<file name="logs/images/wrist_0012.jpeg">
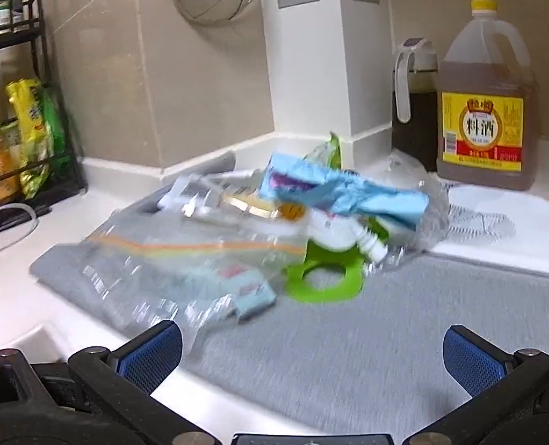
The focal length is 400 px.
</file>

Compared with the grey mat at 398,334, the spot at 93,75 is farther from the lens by 32.9 cm.
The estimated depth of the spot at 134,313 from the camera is 27.9 cm.
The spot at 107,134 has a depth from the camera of 61.3 cm.
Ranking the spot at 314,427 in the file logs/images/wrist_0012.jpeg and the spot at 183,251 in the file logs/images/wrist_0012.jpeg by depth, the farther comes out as the spot at 183,251 in the file logs/images/wrist_0012.jpeg.
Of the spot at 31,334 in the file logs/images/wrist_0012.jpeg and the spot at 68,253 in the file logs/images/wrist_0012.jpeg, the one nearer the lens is the spot at 31,334 in the file logs/images/wrist_0012.jpeg.
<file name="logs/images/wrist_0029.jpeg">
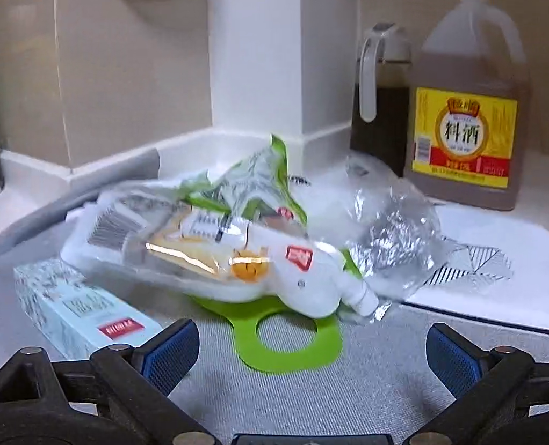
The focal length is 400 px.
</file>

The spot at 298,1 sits 40.5 cm from the camera.
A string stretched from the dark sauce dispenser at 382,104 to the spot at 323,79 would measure 8.1 cm.
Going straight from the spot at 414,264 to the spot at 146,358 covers 21.7 cm.
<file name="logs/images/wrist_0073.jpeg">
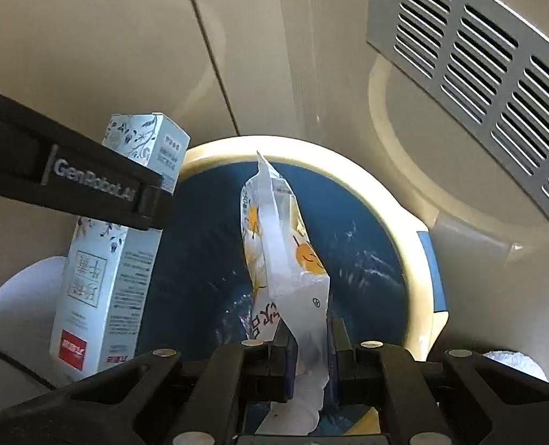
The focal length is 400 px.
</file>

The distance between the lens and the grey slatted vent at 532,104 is 14.3 cm.
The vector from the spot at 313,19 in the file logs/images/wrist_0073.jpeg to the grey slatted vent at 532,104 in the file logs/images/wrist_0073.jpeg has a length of 17.3 cm.
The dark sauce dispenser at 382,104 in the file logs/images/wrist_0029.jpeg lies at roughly 43.5 cm from the camera.
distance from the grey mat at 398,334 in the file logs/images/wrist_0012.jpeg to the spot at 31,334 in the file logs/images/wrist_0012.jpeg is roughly 31.8 cm
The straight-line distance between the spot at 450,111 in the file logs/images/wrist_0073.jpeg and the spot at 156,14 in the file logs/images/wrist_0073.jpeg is 19.0 cm.
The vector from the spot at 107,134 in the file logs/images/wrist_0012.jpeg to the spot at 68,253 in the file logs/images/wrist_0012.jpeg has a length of 28.2 cm.
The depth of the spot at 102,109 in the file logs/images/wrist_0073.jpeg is 26.4 cm.
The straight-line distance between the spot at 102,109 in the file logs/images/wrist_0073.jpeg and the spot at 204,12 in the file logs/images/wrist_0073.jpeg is 9.7 cm.
